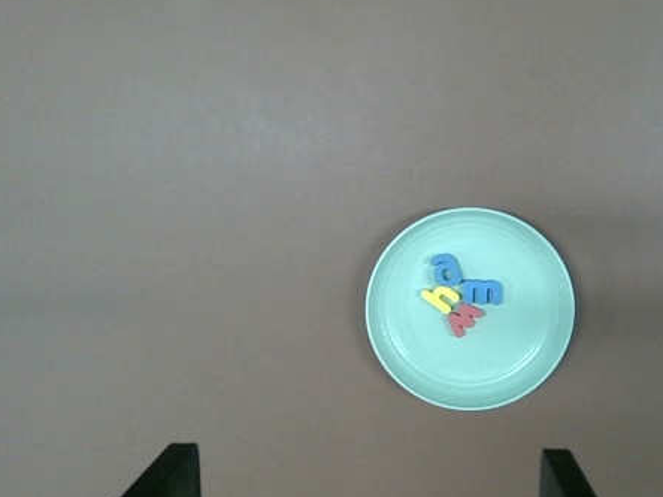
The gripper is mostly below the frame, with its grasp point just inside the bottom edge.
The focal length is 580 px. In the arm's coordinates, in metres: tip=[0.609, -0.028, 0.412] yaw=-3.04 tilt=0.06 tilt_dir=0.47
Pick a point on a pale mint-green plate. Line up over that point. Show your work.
Pale mint-green plate: at (487, 367)
Where the gripper would land: (422, 274)
Offset right in the image ≈ 0.063 m
Offset up in the image ≈ -0.097 m
Image right, in the arm's axes = (cos(yaw), sin(yaw)) = (cos(-3.04), sin(-3.04)) = (-0.995, -0.101)
Image up, in the arm's axes = (-sin(yaw), cos(yaw)) = (0.101, -0.995)
Move = offset right × image right + offset up × image up = 0.063 × (-0.995, -0.101) + (-0.097) × (0.101, -0.995) = (-0.072, 0.090) m
Goal = tip + move = (0.609, -0.028) + (-0.072, 0.090) = (0.537, 0.062) m
Distance to move = √((-0.072)² + 0.090²) = 0.115 m
Lined up already (within 0.02 m)? 0.115 ≥ 0.02, so no
